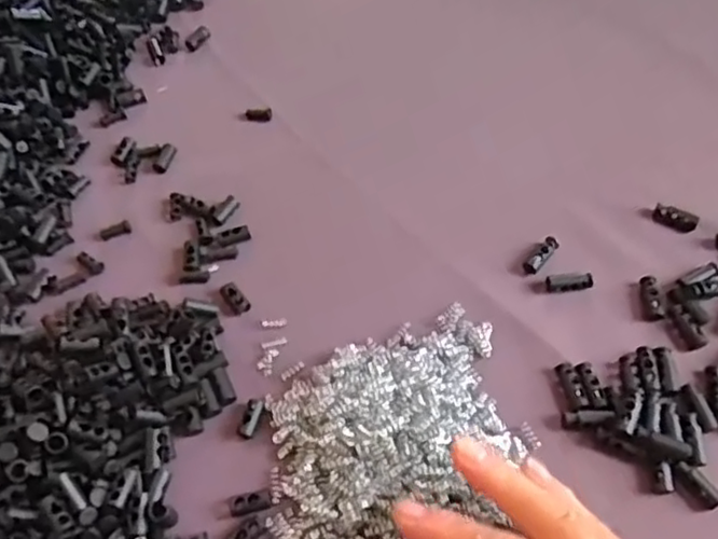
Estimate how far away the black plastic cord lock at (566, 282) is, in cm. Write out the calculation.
Edge pixels: (544, 284), (593, 280)
Actual size ≈ 2.7 cm
Size in pixels = sqrt((593 - 544)^2 + (284 - 280)^2) = 49 px
Focal length ≈ 700 px
Depth = focal length * actual size / size in pixels = 700 * 2.7 / 49 = 38.6 cm
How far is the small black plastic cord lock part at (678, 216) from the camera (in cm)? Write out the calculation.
Edge pixels: (652, 209), (696, 227)
Actual size ≈ 2.7 cm
Size in pixels = sqrt((696 - 652)^2 + (227 - 209)^2) = 48 px
Depth = focal length * actual size / size in pixels = 700 * 2.7 / 48 = 39.4 cm
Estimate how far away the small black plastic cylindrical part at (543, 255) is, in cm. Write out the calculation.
Edge pixels: (554, 237), (525, 273)
Actual size ≈ 2.6 cm
Size in pixels = sqrt((554 - 525)^2 + (273 - 237)^2) = 46 px
Depth = focal length * actual size / size in pixels = 700 * 2.6 / 46 = 39.6 cm
